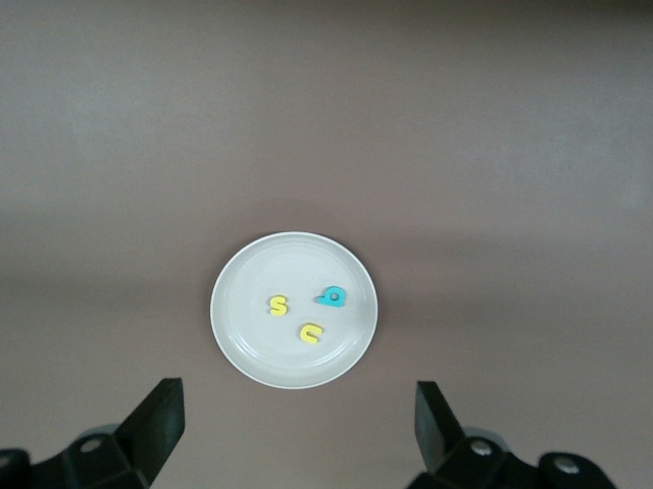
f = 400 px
**Question:** Must the end effector translate rightward to align with the plate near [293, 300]?
**Answer:** No.

**Question:** The plate — how far ahead of the fingertips along the approach axis in inches?
**Answer:** 12.6in.

